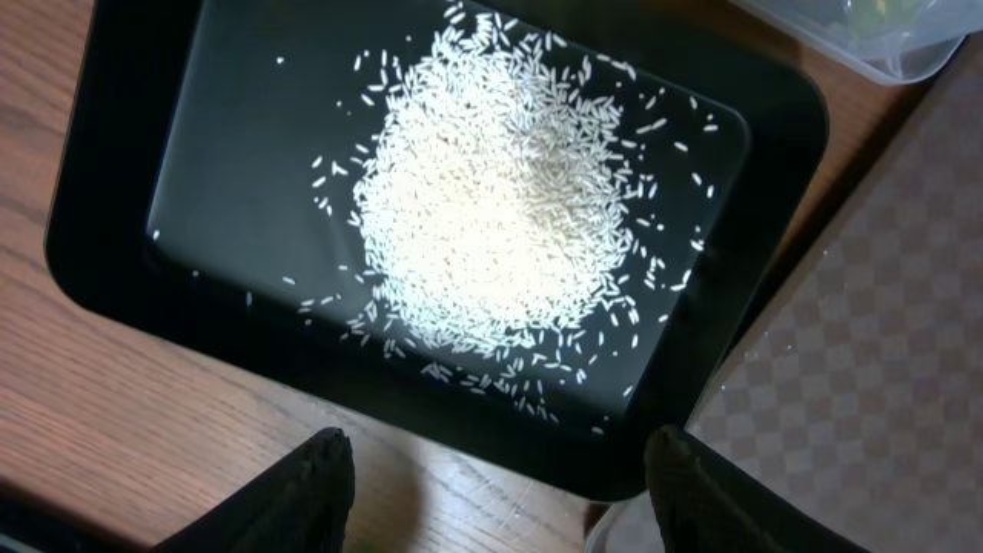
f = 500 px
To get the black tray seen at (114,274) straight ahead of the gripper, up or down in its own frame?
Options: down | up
down
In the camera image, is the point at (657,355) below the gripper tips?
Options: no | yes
no
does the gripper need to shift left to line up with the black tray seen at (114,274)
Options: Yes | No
Yes
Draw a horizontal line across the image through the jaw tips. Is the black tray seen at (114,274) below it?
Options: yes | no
no
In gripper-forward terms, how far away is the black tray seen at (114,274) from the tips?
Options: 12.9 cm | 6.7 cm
12.9 cm
